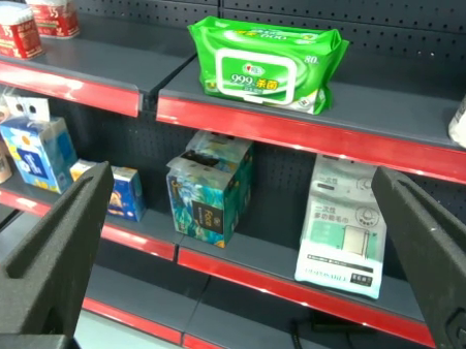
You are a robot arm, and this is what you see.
**Does the white packet have to move farther from or closer to the camera to get to the green wipes pack?**
Closer.

**Where the green wipes pack is the reference, is the white packet right or left of it in the photo?**
Right.

**is the green wipes pack too wide for a gripper opening of 300 mm?**
No.

**Picture-wise, does getting the white packet to the green wipes pack require moving it down or up?**
Up.

